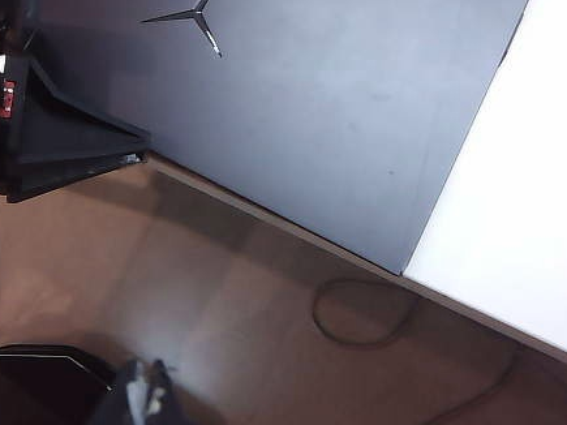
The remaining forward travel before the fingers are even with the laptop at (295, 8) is 30.6 cm.
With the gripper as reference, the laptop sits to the right.
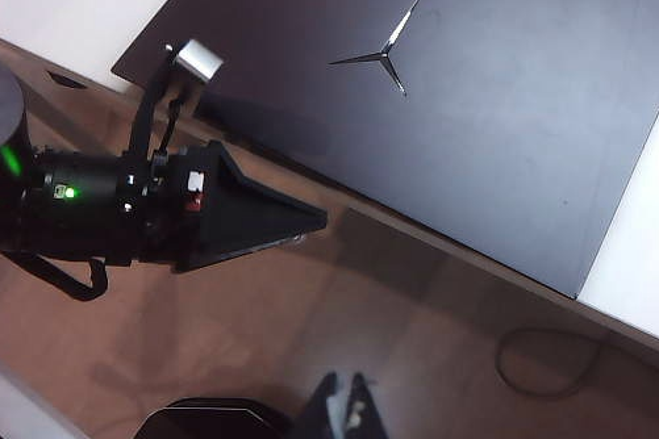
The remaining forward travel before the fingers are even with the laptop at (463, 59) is 31.9 cm.
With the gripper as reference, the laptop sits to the right.
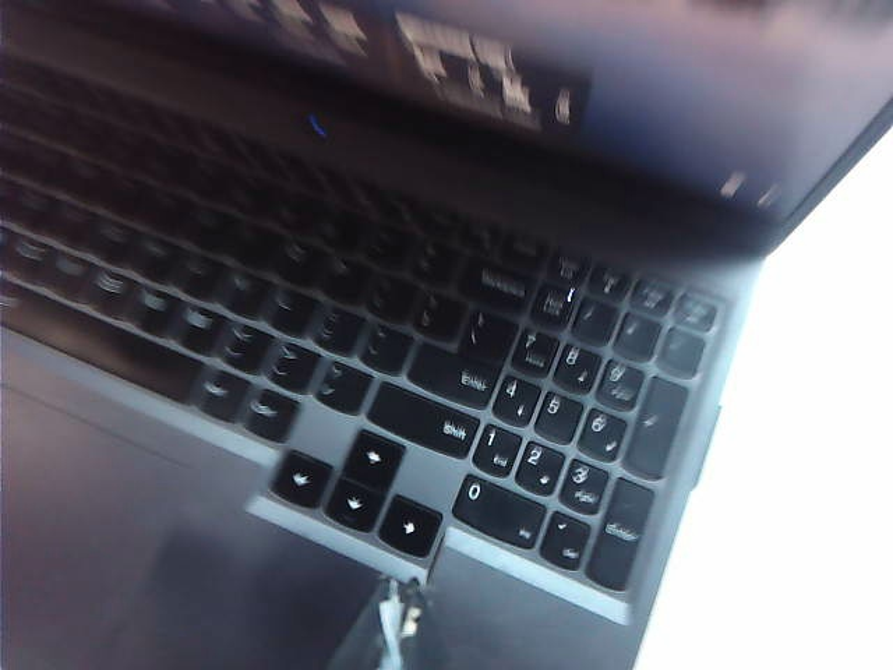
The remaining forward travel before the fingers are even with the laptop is 14.9 cm.
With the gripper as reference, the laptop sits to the left.
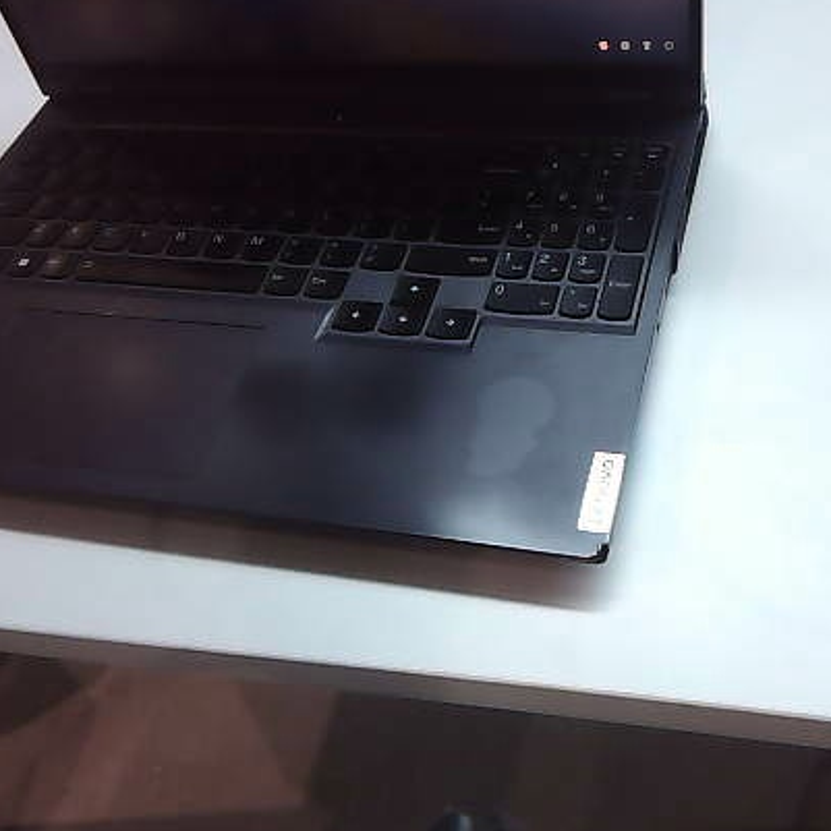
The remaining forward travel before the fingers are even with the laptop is 33.5 cm.
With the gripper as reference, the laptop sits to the left.
